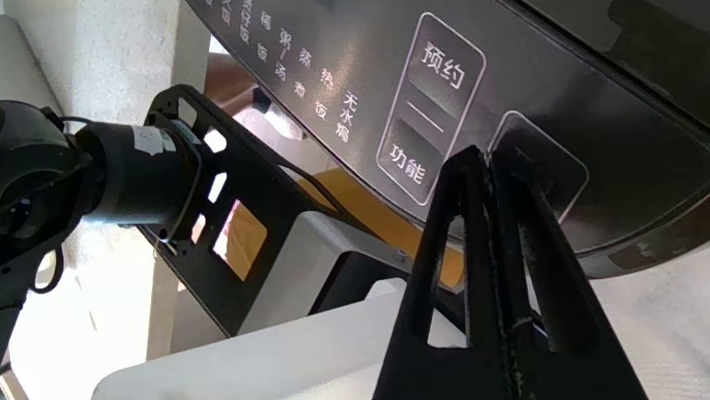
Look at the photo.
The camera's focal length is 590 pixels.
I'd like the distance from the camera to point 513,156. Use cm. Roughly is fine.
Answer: 12 cm
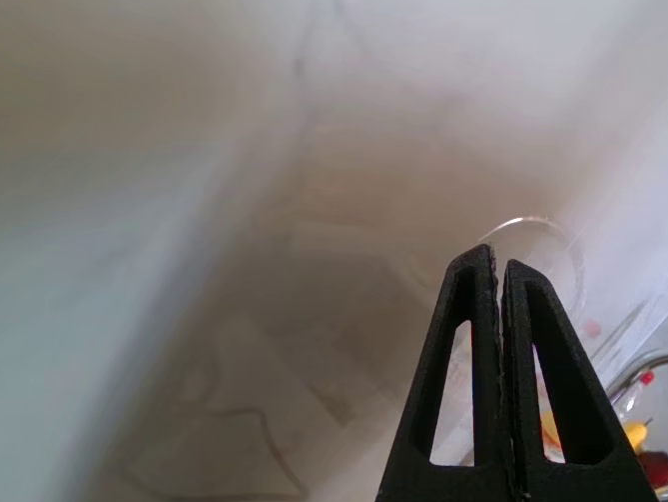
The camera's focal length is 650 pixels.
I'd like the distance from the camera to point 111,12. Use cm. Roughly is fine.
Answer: 17 cm
